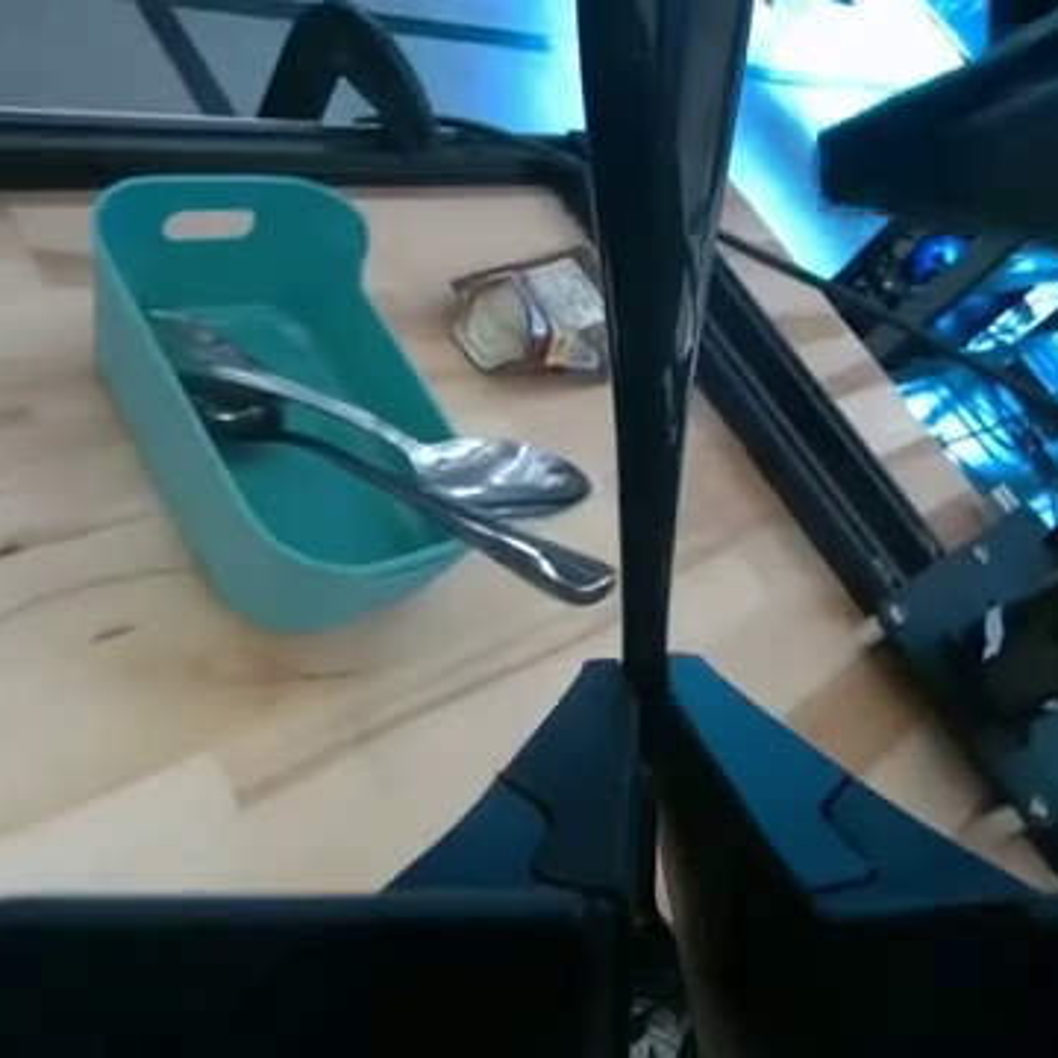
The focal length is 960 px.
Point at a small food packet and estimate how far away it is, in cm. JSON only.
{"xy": [530, 318], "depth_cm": 41.8}
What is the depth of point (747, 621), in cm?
43.6
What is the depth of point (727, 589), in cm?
44.2
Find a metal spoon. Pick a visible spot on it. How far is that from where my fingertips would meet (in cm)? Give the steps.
Where the fingertips would meet: at (652, 704), depth ≈ 11.0 cm
Metal spoon: at (489, 471), depth ≈ 30.4 cm
Ahead = object depth − fingertip depth = 30.4 − 11.0 = 19.4 cm
Right of the fingertips ≈ -3.4 cm
Down from the fingertips ≈ -4.0 cm
Straight-line distance = √(ahead² + right² + down²) = √(19.4² + (-3.4)² + (-4.0)²) = 20.1 cm
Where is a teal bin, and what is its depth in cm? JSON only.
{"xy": [236, 251], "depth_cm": 35.0}
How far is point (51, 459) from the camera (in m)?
0.303
